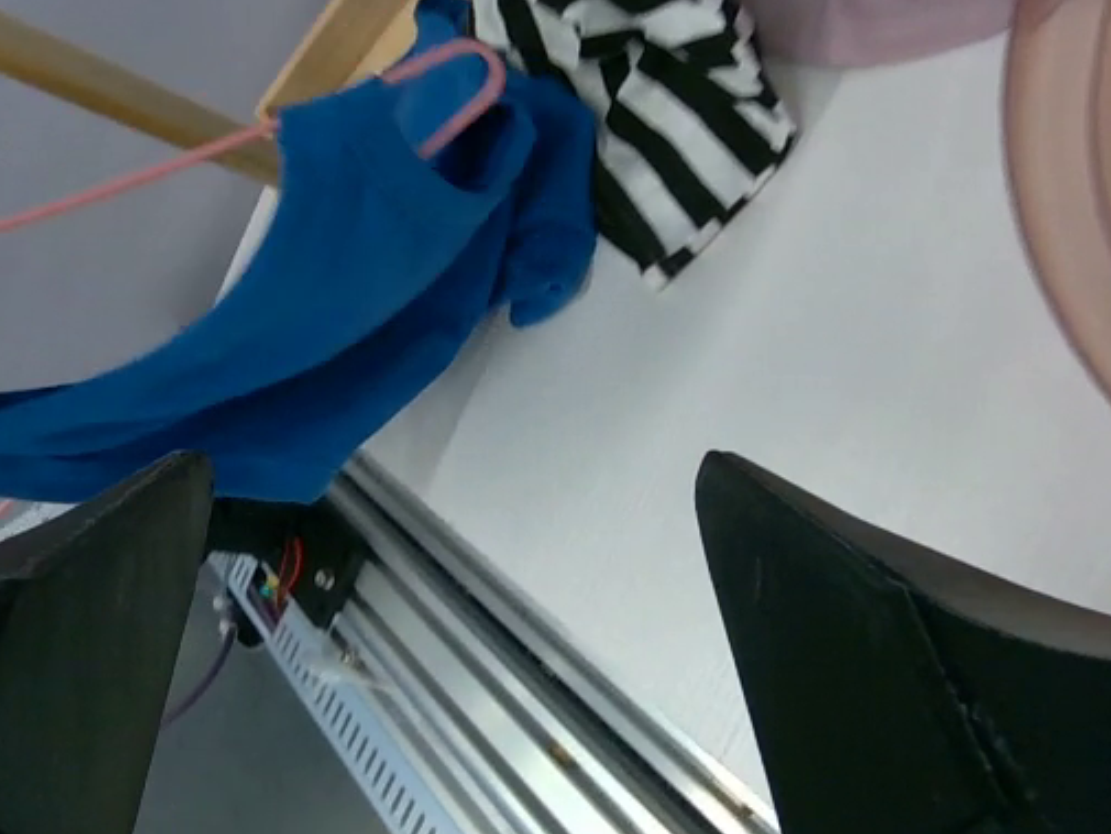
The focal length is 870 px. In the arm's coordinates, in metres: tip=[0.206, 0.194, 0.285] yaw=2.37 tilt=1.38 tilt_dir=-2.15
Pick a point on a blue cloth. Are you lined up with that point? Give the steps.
Blue cloth: pixel (392, 249)
Where the gripper would land if lowered straight down: (967, 611)
Error right in the picture: about -0.165 m
Error up in the picture: about 0.168 m
Picture right, in the arm's axes = (cos(yaw), sin(yaw)) = (cos(2.37), sin(2.37)) = (-0.717, 0.697)
Picture up, in the arm's axes = (-sin(yaw), cos(yaw)) = (-0.697, -0.717)
Move = error right * picture right + error up * picture up = -0.165 * (-0.717, 0.697) + 0.168 * (-0.697, -0.717) = (0.001, -0.235) m
New position = tip + move = (0.206, 0.194) + (0.001, -0.235) = (0.207, -0.041) m
Distance to move = sqrt(0.001^2 + (-0.235)^2) = 0.235 m
Lined up (within 0.02 m)? 0.235 >= 0.02, so no
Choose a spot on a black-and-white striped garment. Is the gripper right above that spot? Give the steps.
Black-and-white striped garment: pixel (713, 117)
Where the gripper would land if lowered straight down: (967, 611)
Error right in the picture: about -0.060 m
Error up in the picture: about 0.260 m
Picture right, in the arm's axes = (cos(yaw), sin(yaw)) = (cos(2.37), sin(2.37)) = (-0.717, 0.697)
Picture up, in the arm's axes = (-sin(yaw), cos(yaw)) = (-0.697, -0.717)
Move = error right * picture right + error up * picture up = -0.060 * (-0.717, 0.697) + 0.260 * (-0.697, -0.717) = (-0.138, -0.228) m
New position = tip + move = (0.206, 0.194) + (-0.138, -0.228) = (0.068, -0.034) m
Distance to move = sqrt((-0.138)^2 + (-0.228)^2) = 0.267 m
Lined up (within 0.02 m)? 0.267 >= 0.02, so no
